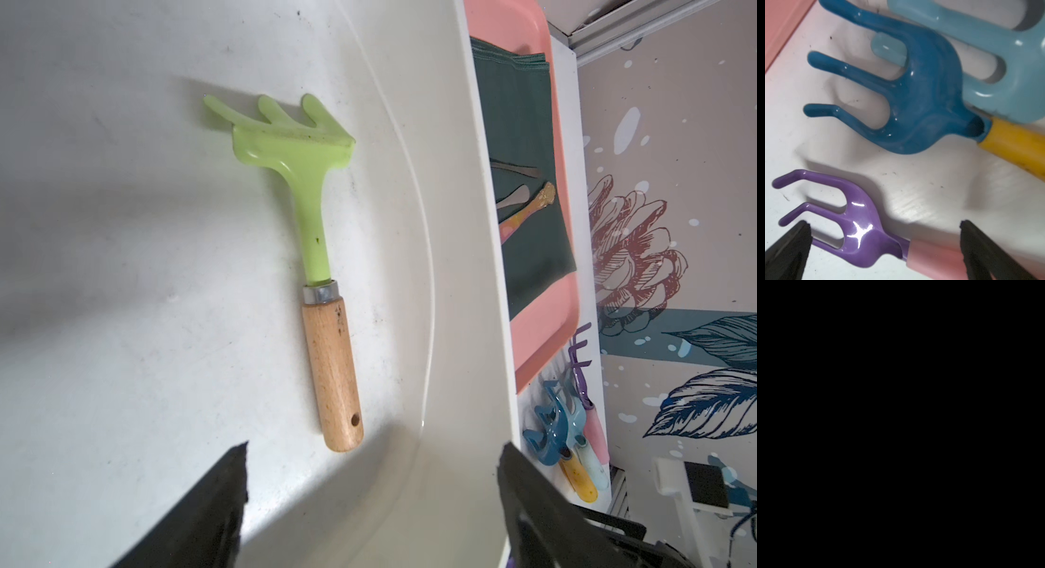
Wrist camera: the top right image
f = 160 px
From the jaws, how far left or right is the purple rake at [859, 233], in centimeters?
2.0 centimeters to the left
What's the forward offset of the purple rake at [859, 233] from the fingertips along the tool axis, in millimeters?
22 millimeters
